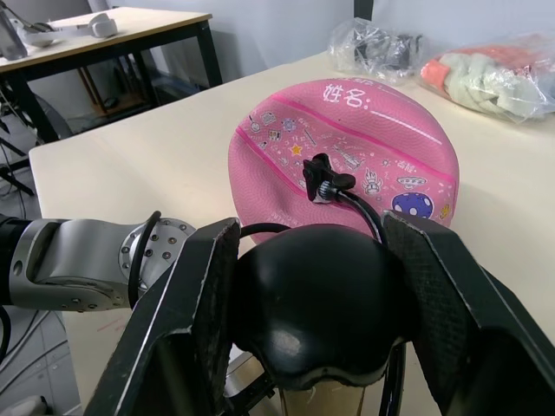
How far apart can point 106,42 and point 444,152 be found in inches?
49.00

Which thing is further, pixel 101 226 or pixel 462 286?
pixel 101 226

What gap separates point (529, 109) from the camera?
43.9cm

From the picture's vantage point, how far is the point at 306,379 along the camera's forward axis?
63 mm

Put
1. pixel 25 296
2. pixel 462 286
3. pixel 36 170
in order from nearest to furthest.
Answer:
pixel 462 286 → pixel 25 296 → pixel 36 170

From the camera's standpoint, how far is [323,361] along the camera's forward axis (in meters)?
0.06

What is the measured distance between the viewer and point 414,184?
21.0 centimetres

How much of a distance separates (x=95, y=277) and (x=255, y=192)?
0.11 m

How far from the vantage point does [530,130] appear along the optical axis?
0.45 m

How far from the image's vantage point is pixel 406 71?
0.60 meters

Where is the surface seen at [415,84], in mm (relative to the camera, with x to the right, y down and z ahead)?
(248, -217, 606)

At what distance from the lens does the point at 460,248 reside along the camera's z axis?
0.223 feet

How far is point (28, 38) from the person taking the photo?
1.12 m

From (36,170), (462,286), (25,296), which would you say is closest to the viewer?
(462,286)

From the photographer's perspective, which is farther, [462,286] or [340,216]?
[340,216]

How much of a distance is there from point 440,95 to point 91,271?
572 millimetres

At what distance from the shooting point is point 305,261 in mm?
76

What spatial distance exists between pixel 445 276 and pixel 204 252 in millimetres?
47

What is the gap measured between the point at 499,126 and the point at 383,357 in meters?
0.51

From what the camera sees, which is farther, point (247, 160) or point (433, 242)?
point (247, 160)

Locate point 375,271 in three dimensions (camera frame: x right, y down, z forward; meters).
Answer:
(0.022, 0.015, 0.076)

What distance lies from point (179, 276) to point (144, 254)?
0.16 m

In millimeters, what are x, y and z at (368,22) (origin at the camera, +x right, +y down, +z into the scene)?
(182, -365, 670)
